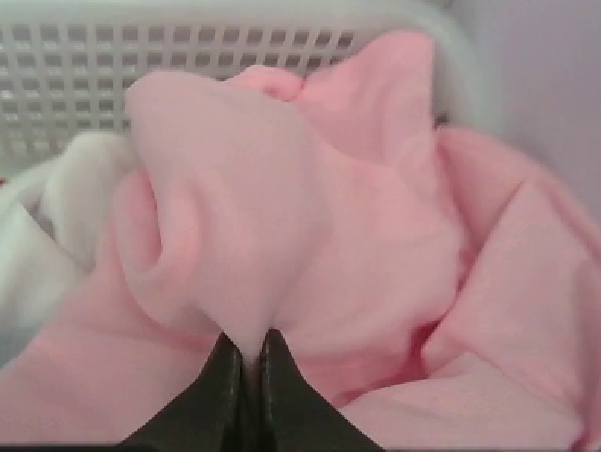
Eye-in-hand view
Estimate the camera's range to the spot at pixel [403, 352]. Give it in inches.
Maybe 7.4 in.
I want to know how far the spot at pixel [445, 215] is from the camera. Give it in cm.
It's roughly 20.6 cm from the lens.
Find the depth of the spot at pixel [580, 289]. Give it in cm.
21.0 cm from the camera.
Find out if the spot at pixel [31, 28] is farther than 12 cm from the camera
Yep.
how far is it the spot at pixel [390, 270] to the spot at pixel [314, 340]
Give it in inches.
Best guess: 1.5 in.
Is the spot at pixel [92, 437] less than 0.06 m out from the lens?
Nope.
